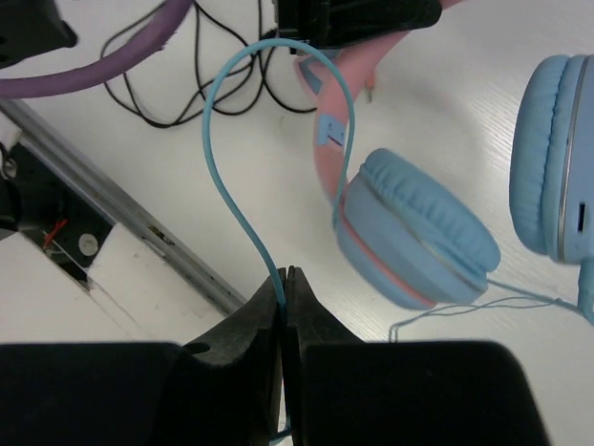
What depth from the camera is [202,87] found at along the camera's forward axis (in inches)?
16.70

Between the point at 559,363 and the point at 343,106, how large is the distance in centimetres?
30.7

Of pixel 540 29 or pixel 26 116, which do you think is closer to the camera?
pixel 540 29

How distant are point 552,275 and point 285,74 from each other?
0.33 m

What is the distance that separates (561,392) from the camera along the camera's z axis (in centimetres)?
33.8

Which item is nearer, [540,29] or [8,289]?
[540,29]

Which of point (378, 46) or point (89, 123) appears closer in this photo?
point (378, 46)

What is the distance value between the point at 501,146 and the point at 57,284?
57.9 cm

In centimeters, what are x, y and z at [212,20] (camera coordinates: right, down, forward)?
(-9.4, -22.5, 41.8)

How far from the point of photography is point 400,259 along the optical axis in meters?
0.17

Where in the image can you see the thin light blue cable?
(225, 194)

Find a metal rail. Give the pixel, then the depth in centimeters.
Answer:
(116, 218), 48.2 centimeters

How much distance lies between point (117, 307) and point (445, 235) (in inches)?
18.10

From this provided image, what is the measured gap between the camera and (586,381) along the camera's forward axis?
13.02 inches

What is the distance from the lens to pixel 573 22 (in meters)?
0.32

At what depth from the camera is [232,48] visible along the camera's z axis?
41.8 centimetres

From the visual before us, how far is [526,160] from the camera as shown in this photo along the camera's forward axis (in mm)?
145

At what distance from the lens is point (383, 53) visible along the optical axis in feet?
0.77

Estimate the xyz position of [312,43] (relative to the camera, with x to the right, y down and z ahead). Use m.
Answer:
(0.008, -0.095, 0.200)
